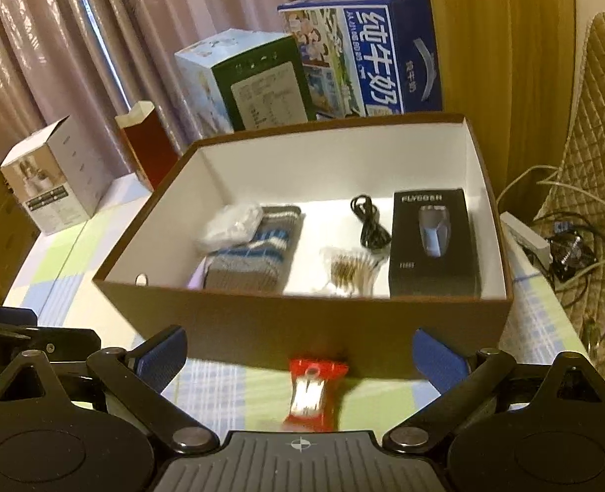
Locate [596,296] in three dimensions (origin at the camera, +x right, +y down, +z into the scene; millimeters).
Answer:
(617, 107, 591)

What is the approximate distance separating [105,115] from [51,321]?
1203mm

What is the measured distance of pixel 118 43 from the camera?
115.4 cm

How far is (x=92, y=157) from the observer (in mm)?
667

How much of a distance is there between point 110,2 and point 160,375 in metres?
1.505

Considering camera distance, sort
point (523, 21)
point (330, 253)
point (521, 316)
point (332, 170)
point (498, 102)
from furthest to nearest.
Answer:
point (498, 102) → point (523, 21) → point (332, 170) → point (330, 253) → point (521, 316)

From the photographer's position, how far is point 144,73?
1261 mm

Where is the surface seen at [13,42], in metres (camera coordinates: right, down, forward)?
(-1.210, -0.846, 1.015)

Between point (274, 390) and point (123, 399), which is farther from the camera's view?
point (274, 390)

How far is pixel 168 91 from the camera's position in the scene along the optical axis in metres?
1.361

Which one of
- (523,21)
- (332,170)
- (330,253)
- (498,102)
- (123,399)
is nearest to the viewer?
(123,399)

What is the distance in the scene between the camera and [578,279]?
2.063 ft

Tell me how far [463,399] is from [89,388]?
0.087 m

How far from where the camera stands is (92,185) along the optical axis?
65.3 centimetres

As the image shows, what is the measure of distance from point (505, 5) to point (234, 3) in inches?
40.15

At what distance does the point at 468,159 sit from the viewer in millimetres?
364

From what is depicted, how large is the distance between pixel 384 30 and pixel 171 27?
112.5 cm

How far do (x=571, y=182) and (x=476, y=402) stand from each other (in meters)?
0.857

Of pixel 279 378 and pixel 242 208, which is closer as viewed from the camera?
pixel 279 378

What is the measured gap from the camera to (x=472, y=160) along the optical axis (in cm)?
33.7

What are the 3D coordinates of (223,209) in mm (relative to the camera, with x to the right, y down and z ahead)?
(-103, -47, 473)

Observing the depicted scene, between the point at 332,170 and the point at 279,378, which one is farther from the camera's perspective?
the point at 332,170

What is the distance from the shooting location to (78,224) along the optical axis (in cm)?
62.9
